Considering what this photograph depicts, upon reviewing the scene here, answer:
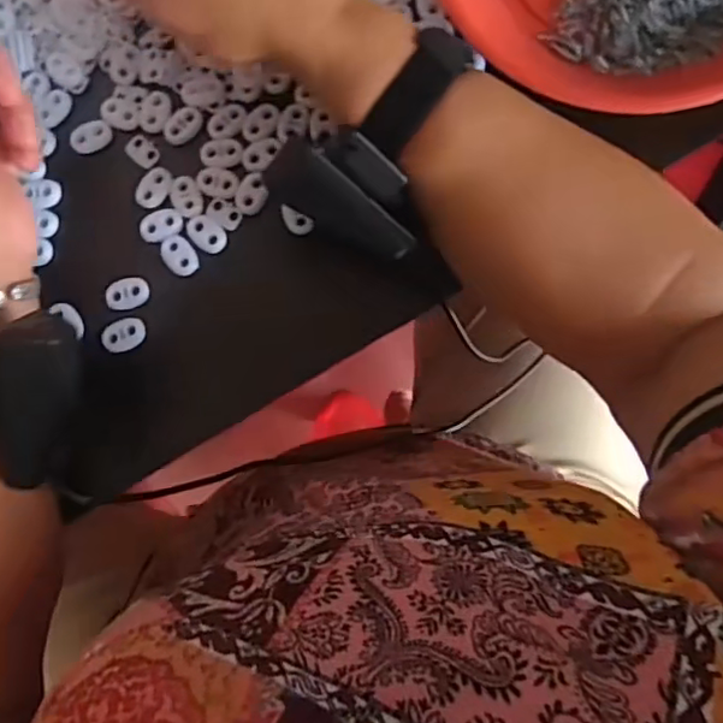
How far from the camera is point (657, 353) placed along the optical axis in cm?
31.5

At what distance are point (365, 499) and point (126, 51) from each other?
0.263 metres

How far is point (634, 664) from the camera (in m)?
0.220

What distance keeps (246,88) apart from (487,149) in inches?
5.60

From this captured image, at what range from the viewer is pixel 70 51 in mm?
350

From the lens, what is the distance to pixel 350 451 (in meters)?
0.448

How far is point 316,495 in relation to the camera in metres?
0.369

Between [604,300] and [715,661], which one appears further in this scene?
[604,300]

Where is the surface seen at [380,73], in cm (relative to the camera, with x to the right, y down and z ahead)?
(0.6, -12.0, 28.4)

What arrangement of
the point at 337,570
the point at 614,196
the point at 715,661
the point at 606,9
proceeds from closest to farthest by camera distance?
the point at 715,661, the point at 337,570, the point at 614,196, the point at 606,9

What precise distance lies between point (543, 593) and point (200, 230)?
229mm

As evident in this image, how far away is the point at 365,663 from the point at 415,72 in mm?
224

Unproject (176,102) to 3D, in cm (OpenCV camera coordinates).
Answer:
(-10.1, -14.1, 35.6)

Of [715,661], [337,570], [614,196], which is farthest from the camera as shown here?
[614,196]

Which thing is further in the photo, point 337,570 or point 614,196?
point 614,196

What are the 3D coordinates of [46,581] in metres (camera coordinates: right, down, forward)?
(-0.155, 0.105, 0.331)

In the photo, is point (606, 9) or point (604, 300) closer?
point (604, 300)

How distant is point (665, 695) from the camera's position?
0.211 metres

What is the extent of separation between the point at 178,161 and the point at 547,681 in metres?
0.285

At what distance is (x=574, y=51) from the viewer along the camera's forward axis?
14.06 inches

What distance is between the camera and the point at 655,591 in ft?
0.773

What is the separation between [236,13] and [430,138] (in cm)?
9.5

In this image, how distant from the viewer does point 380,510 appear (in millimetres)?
308
